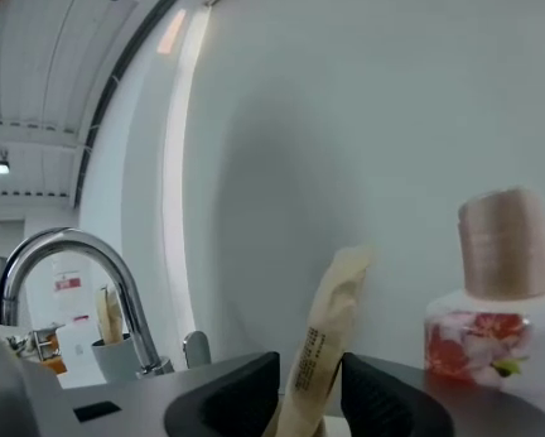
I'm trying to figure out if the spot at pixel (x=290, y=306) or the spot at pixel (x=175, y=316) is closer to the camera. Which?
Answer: the spot at pixel (x=290, y=306)
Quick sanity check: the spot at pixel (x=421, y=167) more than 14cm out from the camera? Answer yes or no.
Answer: yes
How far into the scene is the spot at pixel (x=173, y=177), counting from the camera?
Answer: ~57cm
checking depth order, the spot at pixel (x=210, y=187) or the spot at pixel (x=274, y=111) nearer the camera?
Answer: the spot at pixel (x=274, y=111)
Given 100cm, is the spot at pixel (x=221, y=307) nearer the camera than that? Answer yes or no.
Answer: yes
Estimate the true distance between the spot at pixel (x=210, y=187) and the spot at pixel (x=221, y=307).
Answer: ~29cm
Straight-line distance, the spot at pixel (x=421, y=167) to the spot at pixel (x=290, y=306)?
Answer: ~30cm
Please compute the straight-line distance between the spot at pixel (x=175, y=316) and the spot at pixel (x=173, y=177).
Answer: ~39cm
